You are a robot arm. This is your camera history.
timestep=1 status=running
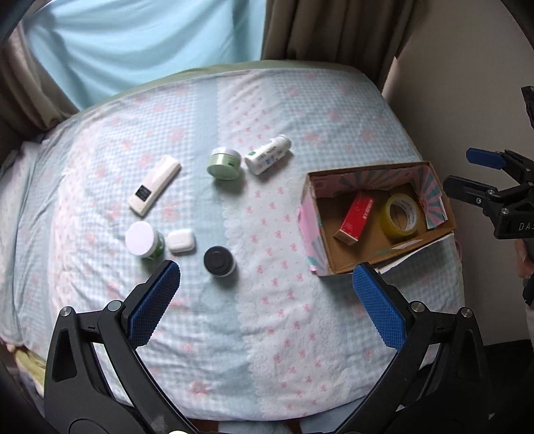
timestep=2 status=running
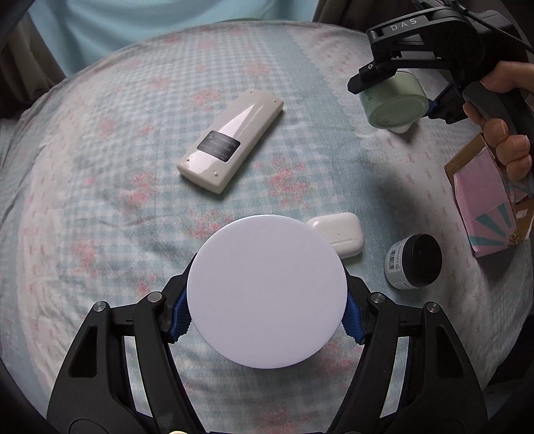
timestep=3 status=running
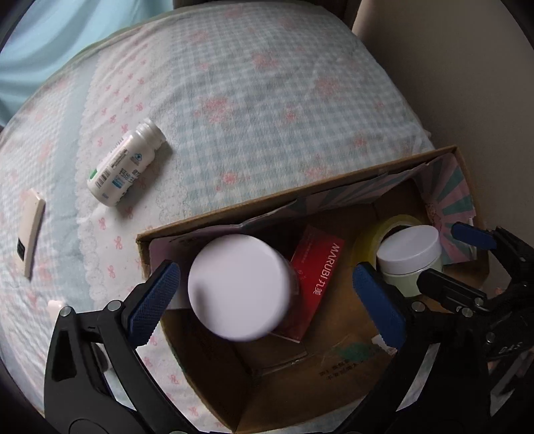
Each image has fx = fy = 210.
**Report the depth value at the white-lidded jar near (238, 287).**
The camera is 12.0 cm from the white-lidded jar near (238, 287).

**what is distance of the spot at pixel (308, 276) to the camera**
Approximately 16.7 cm.

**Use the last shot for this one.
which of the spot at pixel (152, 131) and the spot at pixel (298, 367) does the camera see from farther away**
I'd go with the spot at pixel (152, 131).

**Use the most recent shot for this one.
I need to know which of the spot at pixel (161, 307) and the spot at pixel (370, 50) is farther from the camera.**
I'd go with the spot at pixel (370, 50).

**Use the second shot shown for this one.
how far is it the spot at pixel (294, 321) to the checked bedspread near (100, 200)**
About 24.7 cm.

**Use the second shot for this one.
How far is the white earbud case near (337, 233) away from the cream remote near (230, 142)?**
I'd say 14.2 cm.

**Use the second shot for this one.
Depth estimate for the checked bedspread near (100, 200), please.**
It's 18.8 cm away.

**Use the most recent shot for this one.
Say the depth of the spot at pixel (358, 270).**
It's 10.5 cm away.

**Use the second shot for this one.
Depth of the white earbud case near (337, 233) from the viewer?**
The camera is 18.1 cm from the white earbud case near (337, 233).

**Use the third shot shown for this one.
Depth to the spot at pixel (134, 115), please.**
Approximately 23.0 cm.

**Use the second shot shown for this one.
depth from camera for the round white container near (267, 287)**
Its depth is about 7.7 cm.

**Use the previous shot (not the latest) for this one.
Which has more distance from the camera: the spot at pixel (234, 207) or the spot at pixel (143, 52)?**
The spot at pixel (143, 52) is further away.

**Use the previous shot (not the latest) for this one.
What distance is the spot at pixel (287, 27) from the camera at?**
38.2 cm.

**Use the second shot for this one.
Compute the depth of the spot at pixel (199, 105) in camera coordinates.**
Estimated at 25.1 cm.

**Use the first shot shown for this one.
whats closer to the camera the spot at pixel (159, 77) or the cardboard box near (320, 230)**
The cardboard box near (320, 230), it seems.

